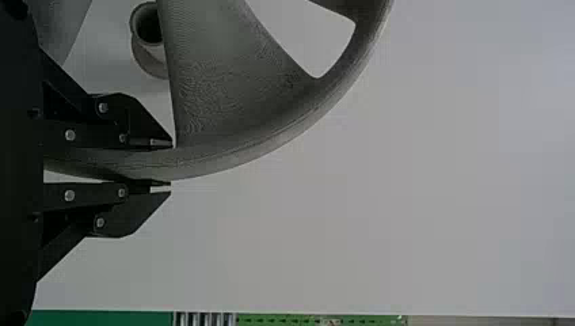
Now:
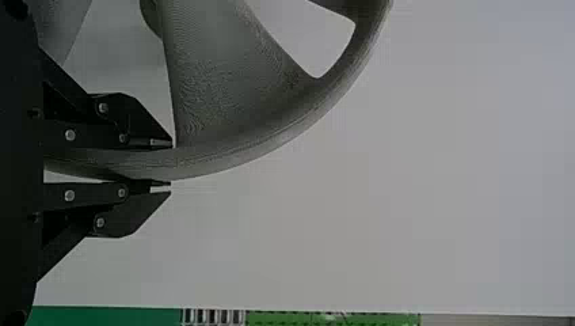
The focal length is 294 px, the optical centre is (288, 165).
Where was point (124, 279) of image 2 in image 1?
[116, 284]
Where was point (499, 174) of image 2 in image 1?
[458, 188]
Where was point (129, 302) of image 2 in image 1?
[121, 305]
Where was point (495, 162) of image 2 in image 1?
[454, 177]
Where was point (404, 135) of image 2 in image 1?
[371, 153]
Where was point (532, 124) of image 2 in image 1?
[485, 143]
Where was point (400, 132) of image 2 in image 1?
[367, 150]
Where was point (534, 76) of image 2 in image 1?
[486, 101]
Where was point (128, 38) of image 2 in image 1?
[123, 68]
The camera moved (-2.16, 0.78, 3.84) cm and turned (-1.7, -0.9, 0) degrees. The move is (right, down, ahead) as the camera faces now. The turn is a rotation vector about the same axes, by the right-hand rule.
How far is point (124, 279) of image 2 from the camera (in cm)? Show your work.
Same point in image 1: (116, 284)
Lens distortion: small
Without the rotation = (116, 284) rotated by (1.7, 0.9, 0) degrees = (124, 273)
Shift in y = 273 - 279 = -6 px, too small to triangulate
Estimated depth: about 31.4 cm
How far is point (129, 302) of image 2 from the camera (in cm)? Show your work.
Same point in image 1: (121, 305)
Lens distortion: small
Without the rotation = (121, 305) rotated by (1.7, 0.9, 0) degrees = (129, 293)
Shift in y = 293 - 302 = -9 px, too small to triangulate
Estimated depth: about 31.6 cm
